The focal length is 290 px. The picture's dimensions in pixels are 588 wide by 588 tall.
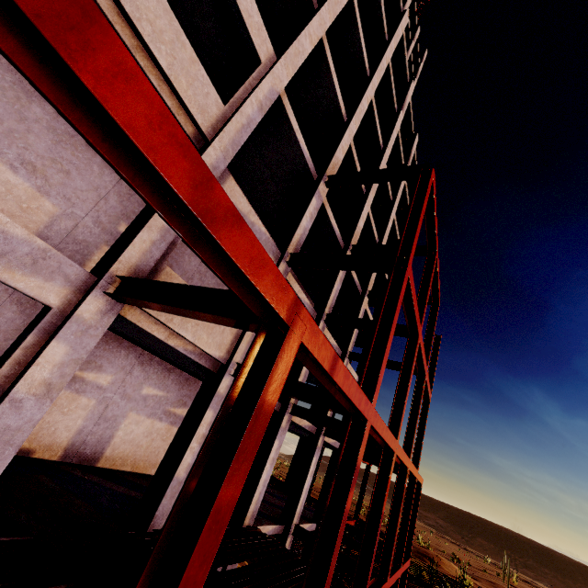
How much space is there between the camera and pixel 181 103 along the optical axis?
630cm

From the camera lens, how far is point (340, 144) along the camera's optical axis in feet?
40.6

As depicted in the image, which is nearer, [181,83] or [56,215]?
[181,83]

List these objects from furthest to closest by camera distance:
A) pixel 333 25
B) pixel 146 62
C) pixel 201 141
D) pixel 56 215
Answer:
pixel 333 25 > pixel 56 215 > pixel 201 141 > pixel 146 62

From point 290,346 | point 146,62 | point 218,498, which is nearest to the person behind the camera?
point 218,498

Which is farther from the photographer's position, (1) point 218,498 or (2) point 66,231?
(2) point 66,231

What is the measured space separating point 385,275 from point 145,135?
70.0 feet

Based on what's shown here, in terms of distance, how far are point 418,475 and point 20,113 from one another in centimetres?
2077

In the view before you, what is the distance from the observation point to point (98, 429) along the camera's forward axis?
30.5 feet

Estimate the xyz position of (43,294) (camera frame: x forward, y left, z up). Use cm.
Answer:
(455, 388, -1)

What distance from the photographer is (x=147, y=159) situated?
1.64 m

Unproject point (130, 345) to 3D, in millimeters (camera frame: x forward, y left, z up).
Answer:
(9906, 5495, -1749)

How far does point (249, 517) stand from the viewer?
9578mm

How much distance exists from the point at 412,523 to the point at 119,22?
78.1ft

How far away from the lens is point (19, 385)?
4301mm

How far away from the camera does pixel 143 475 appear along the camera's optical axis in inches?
417

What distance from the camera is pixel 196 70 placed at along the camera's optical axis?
6.40m

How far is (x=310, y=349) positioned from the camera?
11.6 ft

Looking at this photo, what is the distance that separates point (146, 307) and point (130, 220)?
6.07 meters

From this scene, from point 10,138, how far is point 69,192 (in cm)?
152

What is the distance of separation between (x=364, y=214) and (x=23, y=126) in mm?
13361

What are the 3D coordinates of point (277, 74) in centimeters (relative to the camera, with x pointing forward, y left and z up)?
(845, 49, 630)

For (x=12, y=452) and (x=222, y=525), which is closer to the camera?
(x=222, y=525)
